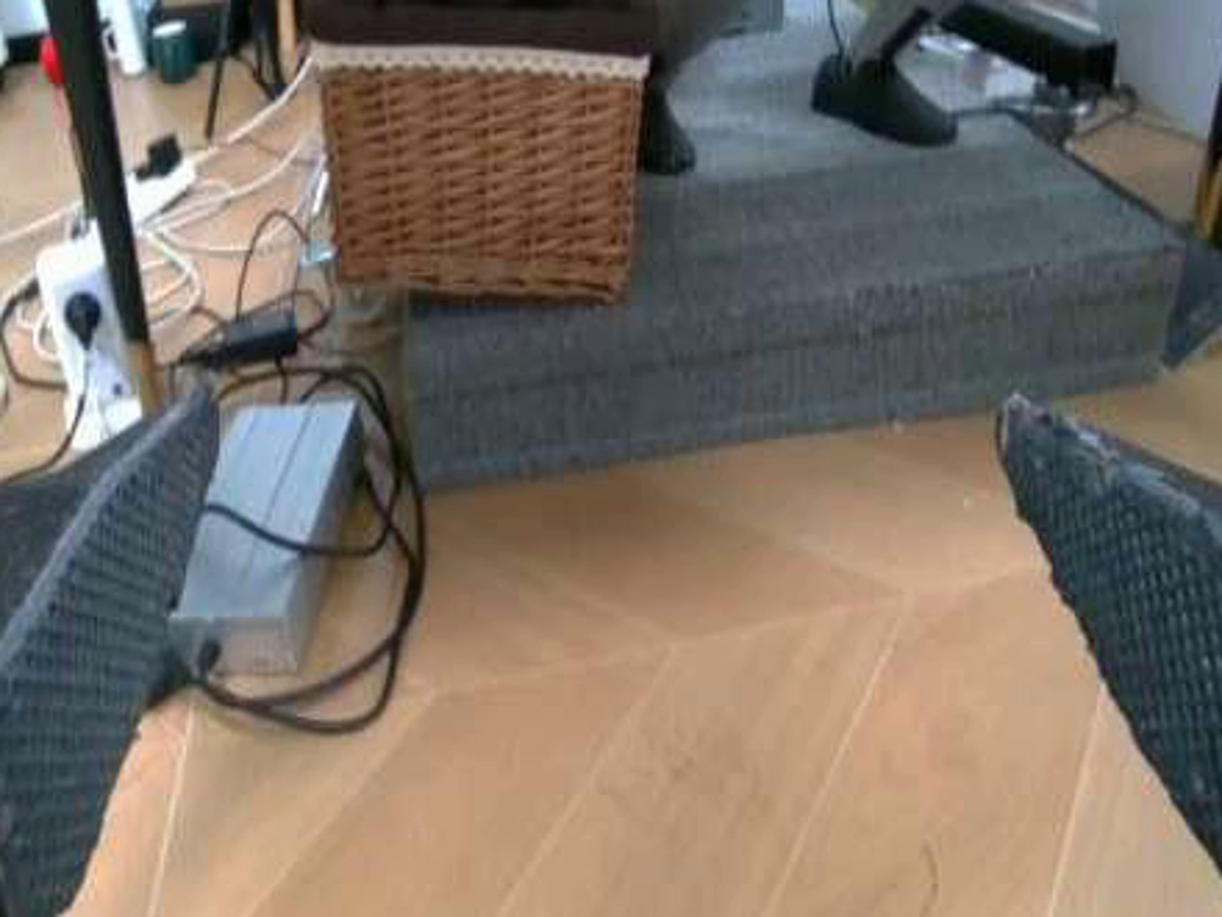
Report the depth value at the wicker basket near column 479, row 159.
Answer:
83.6 centimeters.
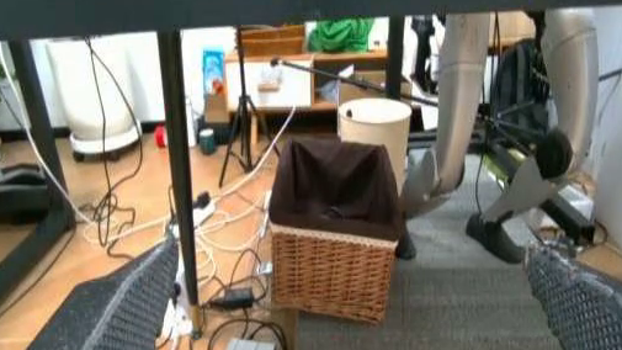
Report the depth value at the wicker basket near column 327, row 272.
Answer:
97.3 centimeters.
